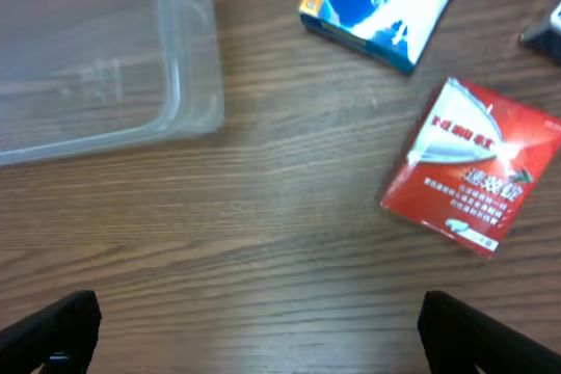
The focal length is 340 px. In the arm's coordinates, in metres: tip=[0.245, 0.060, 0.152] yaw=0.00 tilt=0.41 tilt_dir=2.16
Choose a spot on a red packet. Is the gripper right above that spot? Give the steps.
Red packet: pixel (487, 143)
Where the gripper would land: (307, 212)
Error right in the picture ≈ 0.106 m
Error up in the picture ≈ 0.051 m
Picture right, in the arm's axes = (cos(yaw), sin(yaw)) = (cos(0.00), sin(0.00)) = (1.000, 0.000)
Picture up, in the arm's axes = (-sin(yaw), cos(yaw)) = (0.000, 1.000)
Move = error right × picture right + error up × picture up = 0.106 × (1.000, 0.000) + 0.051 × (0.000, 1.000) = (0.106, 0.051) m
Target = tip + move = (0.245, 0.060) + (0.106, 0.051) = (0.351, 0.111) m
Distance to move = √(0.106² + 0.051²) = 0.118 m
Lined up (within 0.02 m)? 0.118 ≥ 0.02, so no
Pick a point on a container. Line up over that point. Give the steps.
Container: pixel (74, 77)
Where the gripper would land: (307, 212)
Error right in the picture ≈ -0.210 m
Error up in the picture ≈ 0.113 m
Picture right, in the arm's axes = (cos(yaw), sin(yaw)) = (cos(0.00), sin(0.00)) = (1.000, 0.000)
Picture up, in the arm's axes = (-sin(yaw), cos(yaw)) = (0.000, 1.000)
Move = error right × picture right + error up × picture up = -0.210 × (1.000, 0.000) + 0.113 × (0.000, 1.000) = (-0.210, 0.113) m
Target = tip + move = (0.245, 0.060) + (-0.210, 0.113) = (0.035, 0.173) m
Distance to move = √((-0.210)² + 0.113²) = 0.238 m
Already lined up (within 0.02 m)? 0.238 ≥ 0.02, so no
